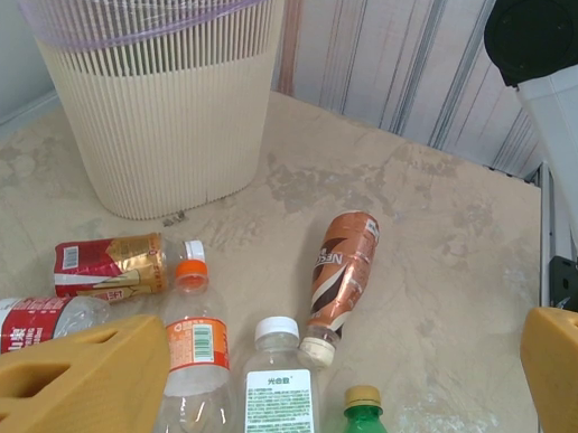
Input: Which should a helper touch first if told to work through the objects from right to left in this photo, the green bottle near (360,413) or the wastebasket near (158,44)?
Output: The green bottle
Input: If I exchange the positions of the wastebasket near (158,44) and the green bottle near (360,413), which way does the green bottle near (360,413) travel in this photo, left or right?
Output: Left
